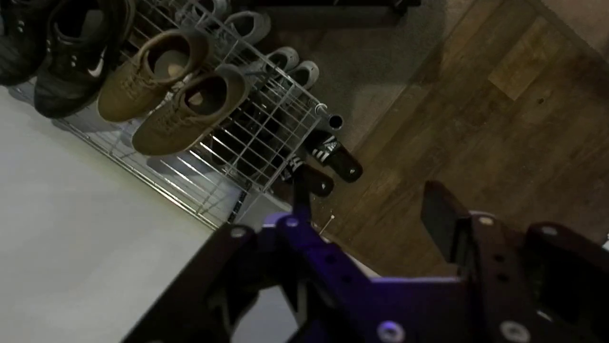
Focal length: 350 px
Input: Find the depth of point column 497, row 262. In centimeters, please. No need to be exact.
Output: Roughly 9 cm from the viewpoint.
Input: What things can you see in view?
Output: Shoes, slides, wire rack, wooden floor, gripper
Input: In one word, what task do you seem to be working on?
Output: Tidying
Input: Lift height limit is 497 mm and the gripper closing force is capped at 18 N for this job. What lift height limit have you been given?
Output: My lift height limit is 497 mm.
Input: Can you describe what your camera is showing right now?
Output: Looking down past a dark gripper, I see a metal wire rack holding pairs of shoes, with black slides beneath its edge on a wood-look floor.
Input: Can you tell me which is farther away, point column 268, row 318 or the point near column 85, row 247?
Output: Farther: point column 268, row 318
